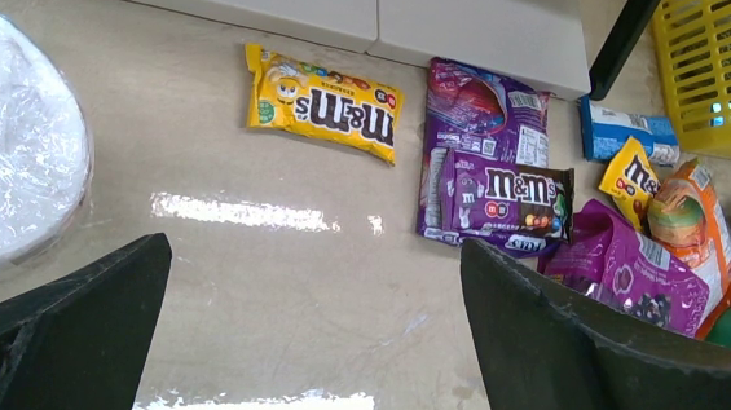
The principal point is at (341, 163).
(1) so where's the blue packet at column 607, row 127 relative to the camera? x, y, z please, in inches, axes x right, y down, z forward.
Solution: (10.1, -1.4, 19.0)
